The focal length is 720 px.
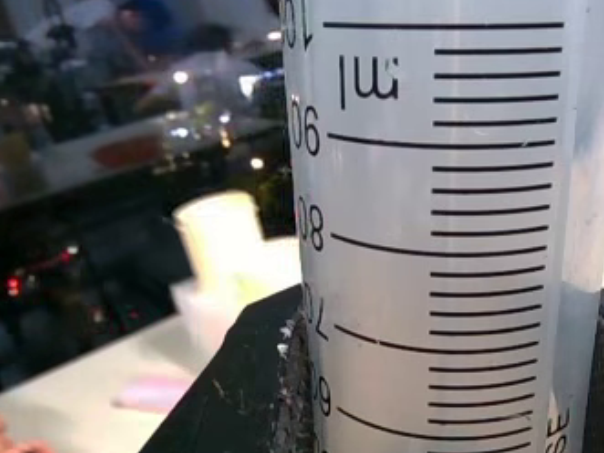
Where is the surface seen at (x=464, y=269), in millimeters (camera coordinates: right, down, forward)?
(15, 4, 67)

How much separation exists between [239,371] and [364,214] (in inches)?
0.85

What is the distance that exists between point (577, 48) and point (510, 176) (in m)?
0.01

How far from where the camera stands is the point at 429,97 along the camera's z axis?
6.3 centimetres

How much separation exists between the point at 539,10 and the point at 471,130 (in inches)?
0.46

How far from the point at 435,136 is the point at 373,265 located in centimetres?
1.4

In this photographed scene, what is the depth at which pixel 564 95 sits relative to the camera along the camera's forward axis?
63mm

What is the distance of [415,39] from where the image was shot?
0.205ft

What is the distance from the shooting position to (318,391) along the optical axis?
8.2 cm

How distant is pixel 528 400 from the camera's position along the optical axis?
2.84 inches

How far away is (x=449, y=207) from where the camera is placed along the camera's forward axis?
0.07 meters

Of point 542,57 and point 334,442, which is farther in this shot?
point 334,442

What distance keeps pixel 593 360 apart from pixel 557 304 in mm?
17

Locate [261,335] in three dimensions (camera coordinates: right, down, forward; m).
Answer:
(-0.004, 0.012, 0.081)

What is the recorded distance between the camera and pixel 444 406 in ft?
0.23

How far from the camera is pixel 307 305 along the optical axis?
0.08m

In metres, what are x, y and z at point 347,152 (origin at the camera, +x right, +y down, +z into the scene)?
(0.004, -0.007, 0.068)

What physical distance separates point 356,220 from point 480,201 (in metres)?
0.01

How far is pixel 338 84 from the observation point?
0.07 meters
